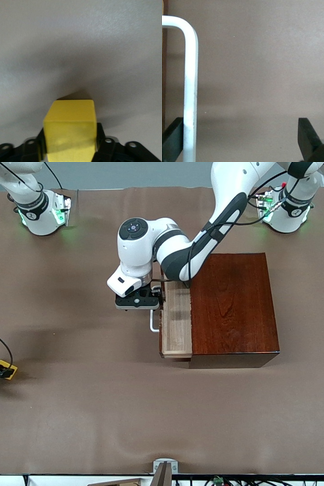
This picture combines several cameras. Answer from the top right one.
**The white handle at (189, 84): lateral and vertical shift needed to align the TCP (inches)?**
left 1.5 in, up 1.7 in

**Need depth of the white handle at (189, 84) from the camera. Report lengths in inches.**
approx. 5.4 in

